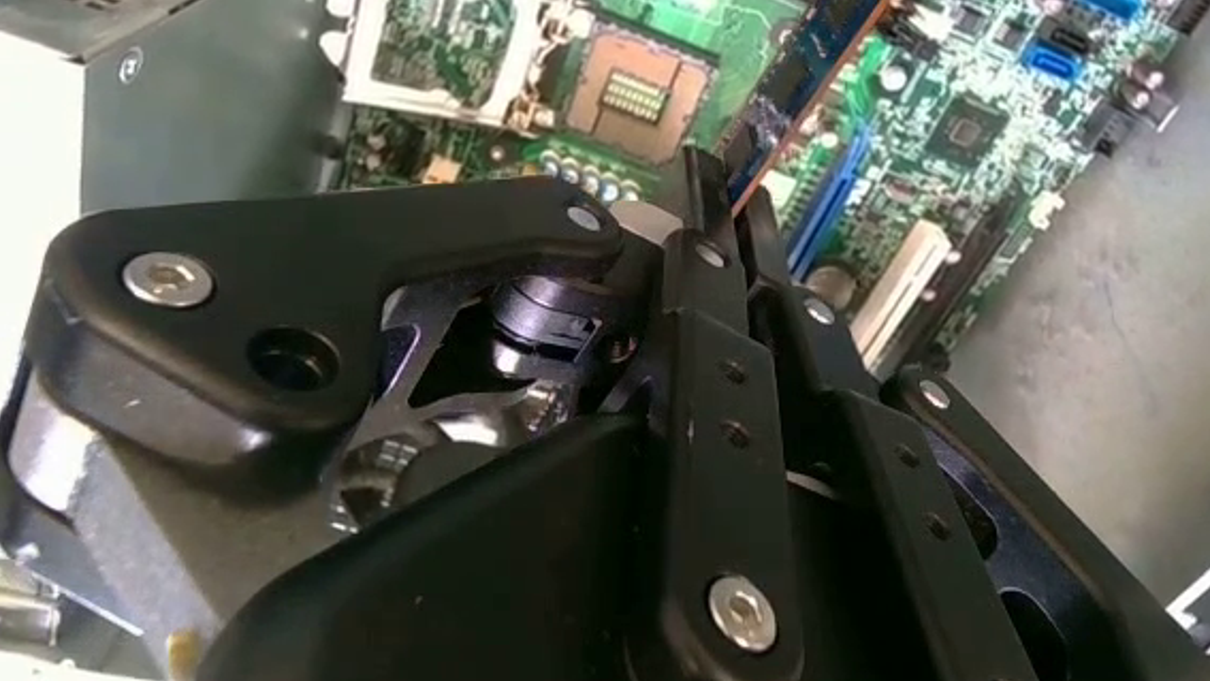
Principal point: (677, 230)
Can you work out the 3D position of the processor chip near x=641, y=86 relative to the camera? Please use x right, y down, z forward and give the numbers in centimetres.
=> (-1.2, -4.9, 28.1)
